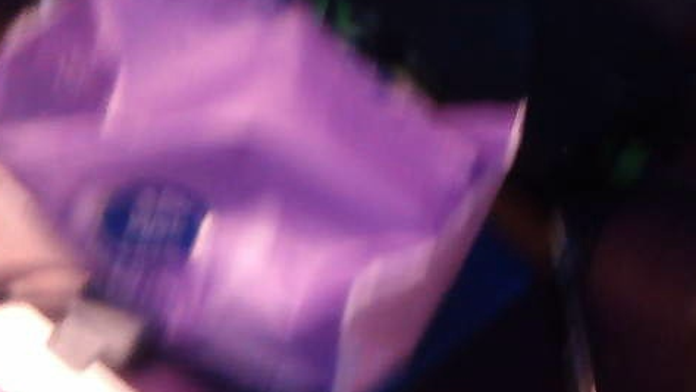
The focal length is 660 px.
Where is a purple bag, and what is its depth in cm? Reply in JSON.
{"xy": [257, 196], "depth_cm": 17.8}
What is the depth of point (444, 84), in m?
0.296
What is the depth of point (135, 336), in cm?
21.3
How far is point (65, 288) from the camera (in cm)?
21.6
